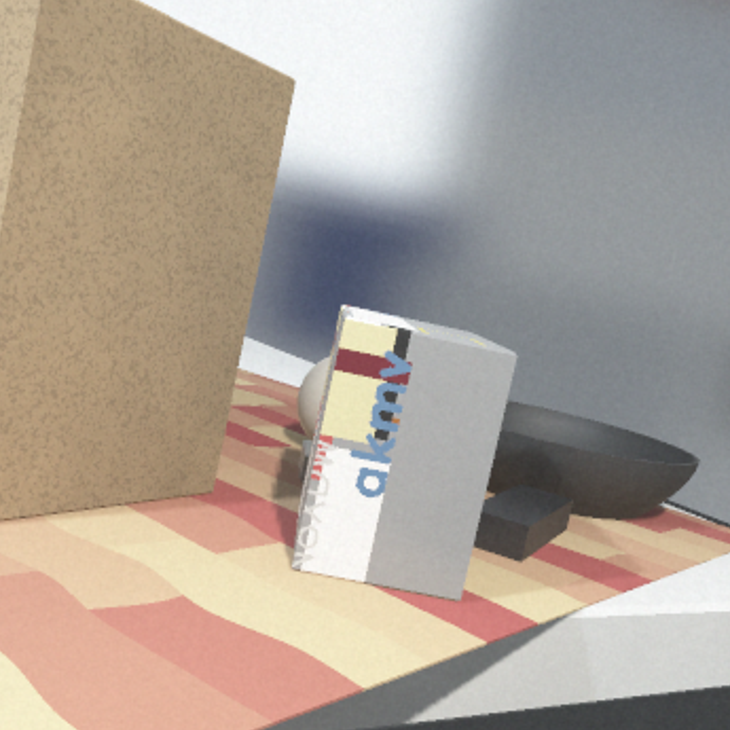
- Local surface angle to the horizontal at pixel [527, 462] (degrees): 62
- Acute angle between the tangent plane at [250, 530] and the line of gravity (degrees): 90
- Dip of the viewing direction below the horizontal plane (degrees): 5
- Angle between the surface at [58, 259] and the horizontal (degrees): 90
